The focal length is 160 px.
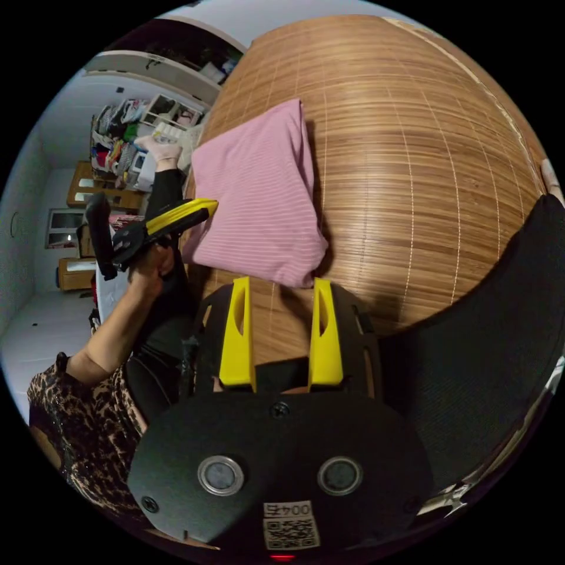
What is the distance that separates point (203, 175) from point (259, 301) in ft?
1.08

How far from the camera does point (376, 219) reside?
20.4cm

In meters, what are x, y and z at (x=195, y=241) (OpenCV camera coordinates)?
(-0.204, -0.105, 0.340)

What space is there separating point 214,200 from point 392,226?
0.32 metres

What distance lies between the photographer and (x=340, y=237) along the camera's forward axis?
23.4cm

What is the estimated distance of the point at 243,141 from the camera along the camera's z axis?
0.25 m

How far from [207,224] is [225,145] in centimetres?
18.4

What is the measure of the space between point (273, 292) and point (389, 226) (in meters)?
0.22

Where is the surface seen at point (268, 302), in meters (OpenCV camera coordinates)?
(-0.030, 0.030, 0.312)

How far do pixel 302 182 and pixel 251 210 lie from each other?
10.3cm

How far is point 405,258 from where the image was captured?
7.46 inches

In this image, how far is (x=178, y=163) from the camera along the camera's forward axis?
59.1 centimetres

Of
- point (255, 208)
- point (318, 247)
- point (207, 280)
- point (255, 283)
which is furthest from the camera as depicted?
point (207, 280)

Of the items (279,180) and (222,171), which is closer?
(279,180)

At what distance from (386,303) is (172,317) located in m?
0.51

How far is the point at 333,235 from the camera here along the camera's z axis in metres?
0.24

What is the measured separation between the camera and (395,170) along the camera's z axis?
0.17 metres

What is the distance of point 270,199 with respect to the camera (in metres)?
0.24

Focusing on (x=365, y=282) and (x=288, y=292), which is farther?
(x=288, y=292)

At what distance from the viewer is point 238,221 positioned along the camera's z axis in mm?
275

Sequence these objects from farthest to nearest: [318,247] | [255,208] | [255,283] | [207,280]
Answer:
[207,280]
[255,283]
[255,208]
[318,247]

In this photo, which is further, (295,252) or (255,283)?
(255,283)

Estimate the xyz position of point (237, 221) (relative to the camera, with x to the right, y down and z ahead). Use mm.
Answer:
(-84, -118, 277)
